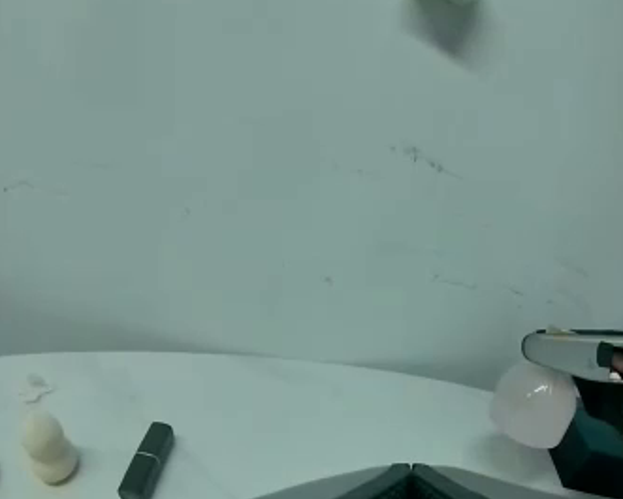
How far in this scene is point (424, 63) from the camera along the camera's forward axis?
0.336 m

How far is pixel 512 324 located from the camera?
435 millimetres

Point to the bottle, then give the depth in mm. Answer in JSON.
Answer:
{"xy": [531, 403], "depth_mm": 166}

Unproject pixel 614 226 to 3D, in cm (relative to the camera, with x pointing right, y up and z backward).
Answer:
(64.9, 9.9, -41.4)

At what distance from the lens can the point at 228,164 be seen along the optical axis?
0.346 meters

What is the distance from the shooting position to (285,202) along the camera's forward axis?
360 millimetres

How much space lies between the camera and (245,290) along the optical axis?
1.242ft

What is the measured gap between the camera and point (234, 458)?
0.760 feet

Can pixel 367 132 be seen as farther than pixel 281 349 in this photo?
No

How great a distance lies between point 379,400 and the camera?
1.164ft

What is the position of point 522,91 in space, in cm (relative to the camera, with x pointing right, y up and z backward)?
(29.3, 26.5, -34.8)

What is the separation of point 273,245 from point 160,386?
21.1 centimetres

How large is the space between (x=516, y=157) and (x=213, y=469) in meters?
0.555

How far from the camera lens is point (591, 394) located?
149 millimetres

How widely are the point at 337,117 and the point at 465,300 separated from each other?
33.1 centimetres

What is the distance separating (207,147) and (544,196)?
0.504 m

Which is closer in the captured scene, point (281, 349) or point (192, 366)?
point (192, 366)

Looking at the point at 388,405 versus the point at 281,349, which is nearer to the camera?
the point at 388,405
